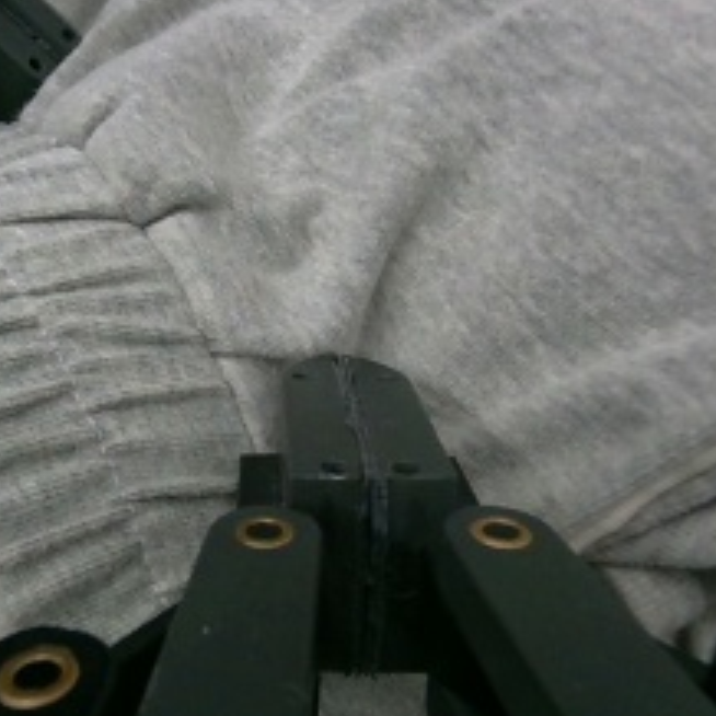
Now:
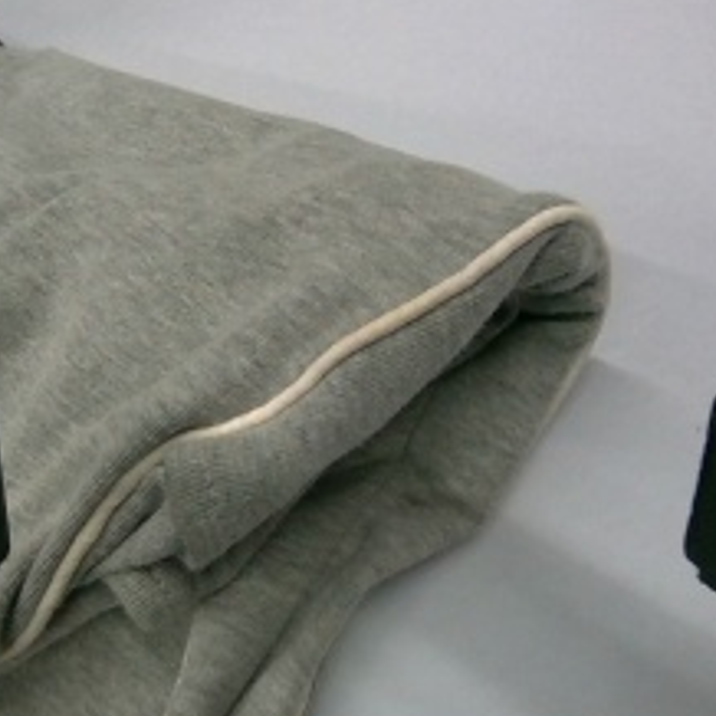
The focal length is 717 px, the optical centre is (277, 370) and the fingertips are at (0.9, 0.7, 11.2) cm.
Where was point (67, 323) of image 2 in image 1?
[525, 195]
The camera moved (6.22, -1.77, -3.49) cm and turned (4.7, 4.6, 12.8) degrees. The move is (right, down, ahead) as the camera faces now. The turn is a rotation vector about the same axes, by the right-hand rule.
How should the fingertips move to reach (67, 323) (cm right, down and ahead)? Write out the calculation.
In image 1: (525, 195)
Lens distortion: small
Without the rotation = (525, 195) rotated by (-4.7, -4.6, -12.8) degrees = (422, 217)
Shift in x = 422 - 67 = 355 px
Pixels from centre = 422 - 277 = 145 px
Depth = (focal length * move right - pixels from centre * move ahead) / shift = (717 * 6.22 - 145 * (-3.49)) / 355 = (4459.74 - (-506.05)) / 355 = 4965.79 / 355 = 14.0 cm
Right of the camera = (x - centre x) * depth / focal length = (67 - 277) * 14.0 / 717 = -4.1 cm
Down from the camera = (y - centre y) * depth / focal length = (323 - 370) * 14.0 / 717 = -0.9 cm
From the fingertips = (right, down, depth) - fingertips = (-4.1, -0.9, 14.0) - (0.9, 0.7, 11.2) = (-5.0, -1.6, 2.8) cm
Would closing now pinch that exact spot? no
